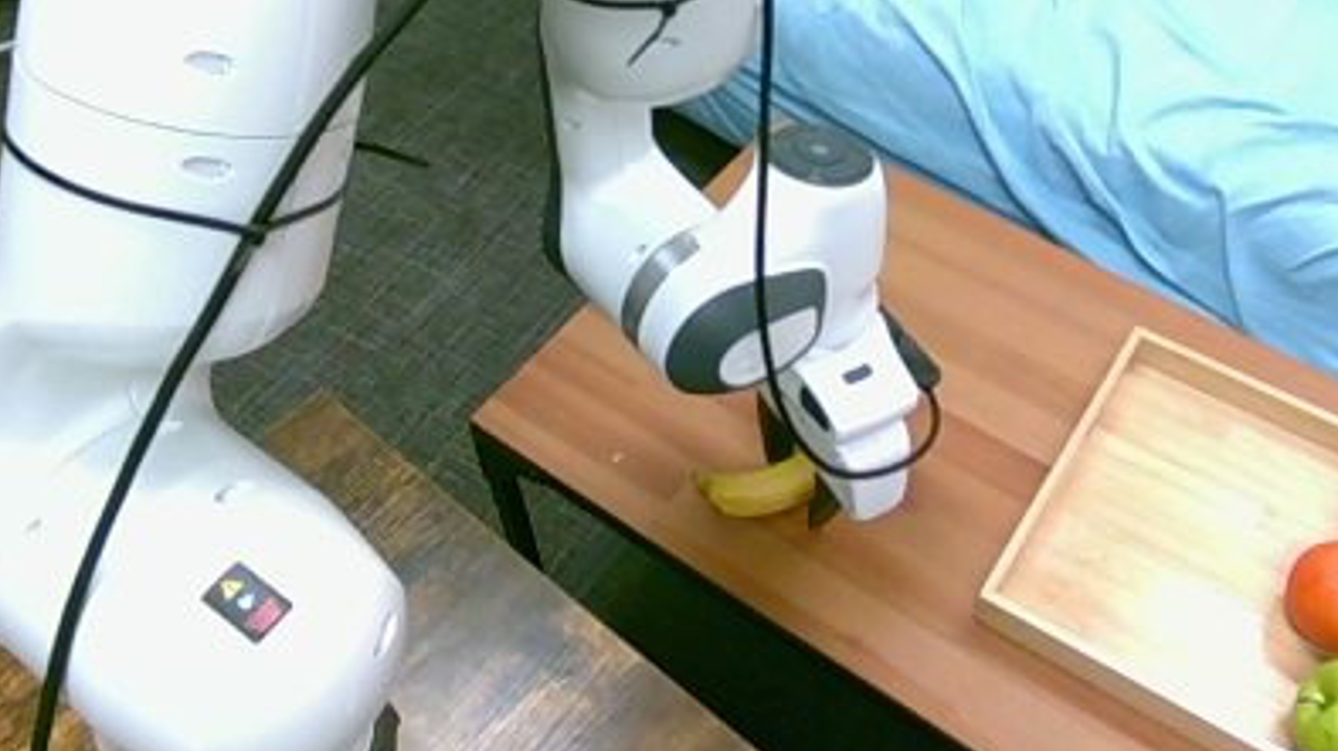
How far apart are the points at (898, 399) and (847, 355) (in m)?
0.044
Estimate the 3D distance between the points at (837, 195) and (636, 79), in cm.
20.2
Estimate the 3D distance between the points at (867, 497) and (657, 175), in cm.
26.2
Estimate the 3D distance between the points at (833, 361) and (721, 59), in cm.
32.7
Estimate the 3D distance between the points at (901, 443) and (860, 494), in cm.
4.4
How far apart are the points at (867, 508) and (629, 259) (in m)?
0.250
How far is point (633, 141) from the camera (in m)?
0.791
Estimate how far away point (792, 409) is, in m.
0.975
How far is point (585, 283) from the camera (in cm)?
83.7
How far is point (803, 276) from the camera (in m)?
0.802
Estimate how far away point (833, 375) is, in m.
0.888
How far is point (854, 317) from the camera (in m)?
0.881
